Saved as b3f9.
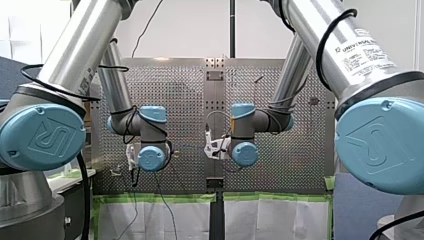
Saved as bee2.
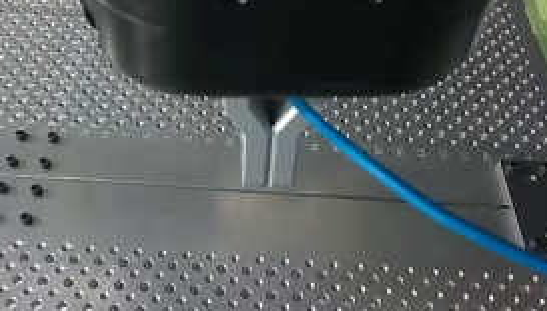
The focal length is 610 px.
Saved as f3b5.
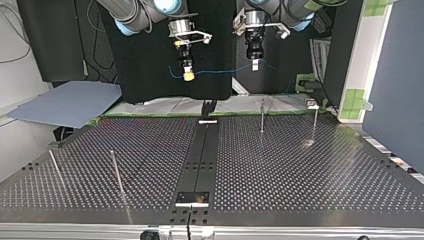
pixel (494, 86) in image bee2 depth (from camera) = 65.3cm
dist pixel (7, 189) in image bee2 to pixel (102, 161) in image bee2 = 8.6cm
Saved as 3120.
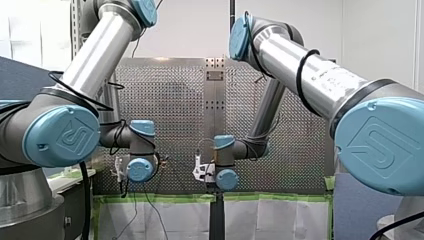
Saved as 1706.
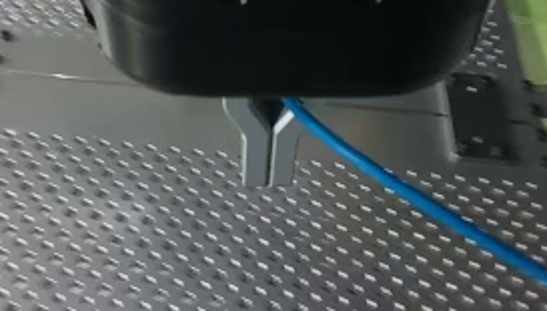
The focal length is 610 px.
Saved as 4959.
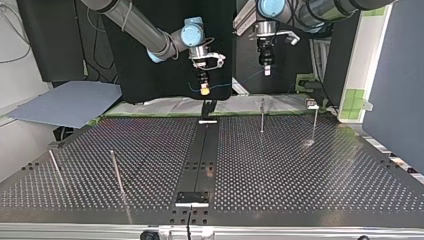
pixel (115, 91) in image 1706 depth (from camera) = 53.7cm
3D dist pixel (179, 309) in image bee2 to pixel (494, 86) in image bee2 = 40.1cm
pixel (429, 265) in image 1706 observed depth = 47.2cm
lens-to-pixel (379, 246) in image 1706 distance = 48.2cm
